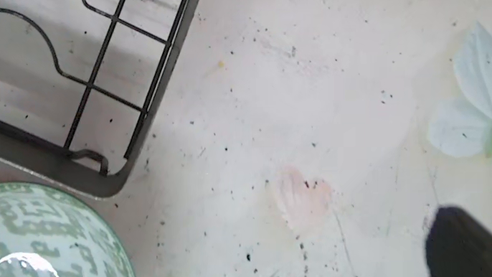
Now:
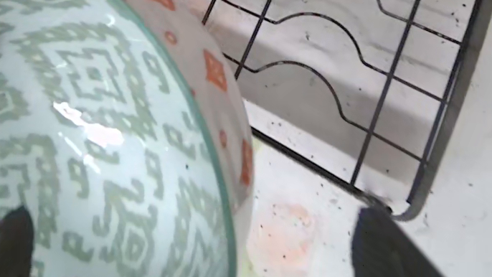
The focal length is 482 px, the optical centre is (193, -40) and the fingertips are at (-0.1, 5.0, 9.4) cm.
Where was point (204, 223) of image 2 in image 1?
out of view
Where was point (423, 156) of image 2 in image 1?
[144, 104]
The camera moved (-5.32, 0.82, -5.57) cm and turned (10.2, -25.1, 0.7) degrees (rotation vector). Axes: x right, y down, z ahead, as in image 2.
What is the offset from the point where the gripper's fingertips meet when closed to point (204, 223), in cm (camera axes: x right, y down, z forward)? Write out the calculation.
Same point in image 1: out of view, so can't triangulate
Estimated depth ≈ 14.8 cm
Right of the camera ≈ 0.3 cm
Down from the camera ≈ 7.5 cm
From the fingertips = (right, down, depth) − fingertips = (0.3, 7.5, 14.8) − (-0.1, 5.0, 9.4) = (0.4, 2.5, 5.4) cm
Would closing now pinch that exact spot? no
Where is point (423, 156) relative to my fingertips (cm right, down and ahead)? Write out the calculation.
Same point in image 1: (144, 104)
Lens distortion: small
With the camera's turn undone = (144, 104) rotated by (-10.2, 25.1, -0.7) degrees = (370, 216)
Shift in y = 216 − 156 = 60 px
Pixels from centre = 216 − (-40) = 256 px
Depth = (focal length × move down − pixels from centre × move ahead) / shift = (482 × 0.82 − 256 × (-5.57)) / 60 = (395.24 − (-1425.92)) / 60 = 1821.16 / 60 = 30.4 cm
Right of the camera ≈ 14.5 cm
Down from the camera ≈ 11.5 cm
From the fingertips = (right, down, depth) − fingertips = (14.5, 11.5, 30.4) − (-0.1, 5.0, 9.4) = (14.6, 6.5, 21.0) cm
Would closing now pinch that exact spot? no
